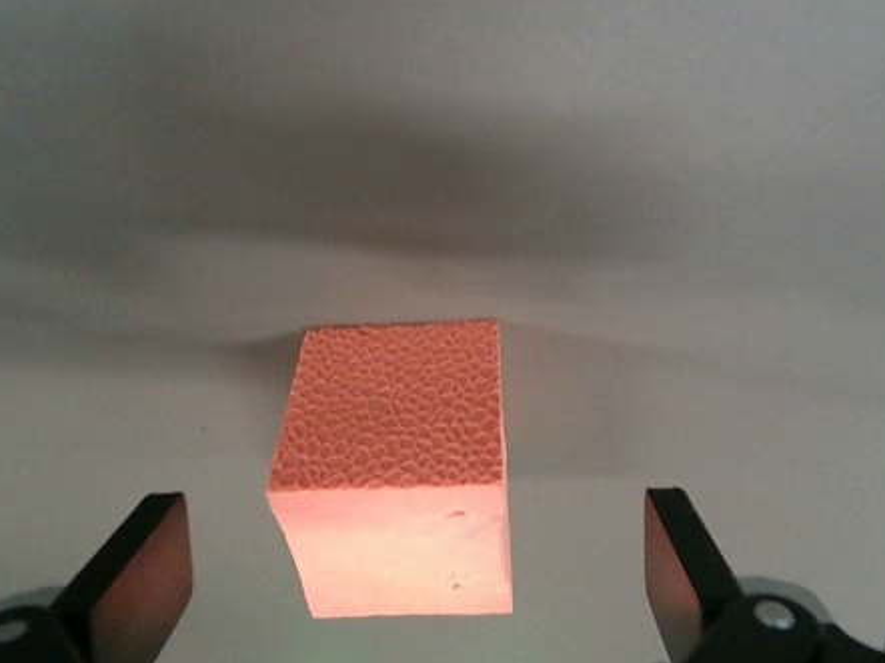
With the gripper as reference, the orange block sits to the left.
